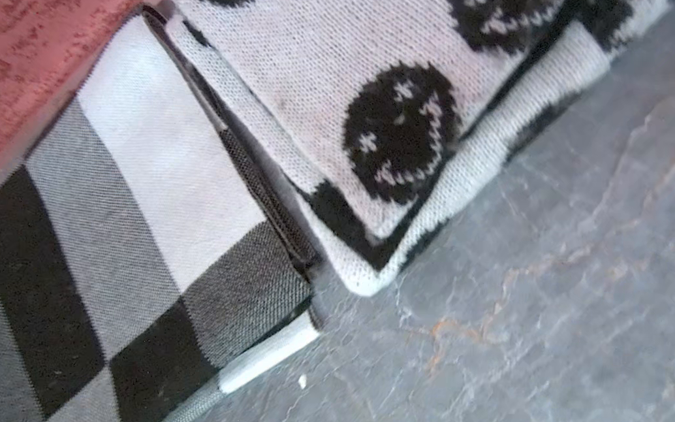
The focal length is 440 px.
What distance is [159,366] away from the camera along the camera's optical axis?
12.14 inches

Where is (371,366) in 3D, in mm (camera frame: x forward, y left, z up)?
(257, -21, -87)

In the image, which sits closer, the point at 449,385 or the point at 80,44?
the point at 449,385

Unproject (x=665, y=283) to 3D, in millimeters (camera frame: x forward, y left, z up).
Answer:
(179, -156, -31)

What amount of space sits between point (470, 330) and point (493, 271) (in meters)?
0.03

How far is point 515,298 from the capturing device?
0.22m

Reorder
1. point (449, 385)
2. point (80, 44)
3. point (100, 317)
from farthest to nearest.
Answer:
point (80, 44) > point (100, 317) > point (449, 385)

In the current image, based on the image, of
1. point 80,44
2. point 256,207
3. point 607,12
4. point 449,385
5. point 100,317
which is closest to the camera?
point 607,12

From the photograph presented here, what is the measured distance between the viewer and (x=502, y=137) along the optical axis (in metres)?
0.20

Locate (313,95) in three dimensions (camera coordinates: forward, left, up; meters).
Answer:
(0.243, 0.009, 0.055)

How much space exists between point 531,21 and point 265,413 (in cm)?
26.1

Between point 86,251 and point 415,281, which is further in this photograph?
point 86,251

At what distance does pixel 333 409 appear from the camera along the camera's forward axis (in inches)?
10.54

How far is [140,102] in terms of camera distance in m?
0.34

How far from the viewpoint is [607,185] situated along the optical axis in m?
0.20

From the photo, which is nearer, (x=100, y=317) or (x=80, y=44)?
(x=100, y=317)

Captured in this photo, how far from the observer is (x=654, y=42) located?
7.64 inches

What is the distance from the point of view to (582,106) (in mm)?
209

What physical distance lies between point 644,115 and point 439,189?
0.11 metres

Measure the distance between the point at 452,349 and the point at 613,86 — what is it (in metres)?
0.15

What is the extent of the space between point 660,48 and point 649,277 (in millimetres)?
105

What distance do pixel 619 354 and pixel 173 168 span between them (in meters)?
0.29

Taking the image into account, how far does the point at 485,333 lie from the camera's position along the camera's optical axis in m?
0.22
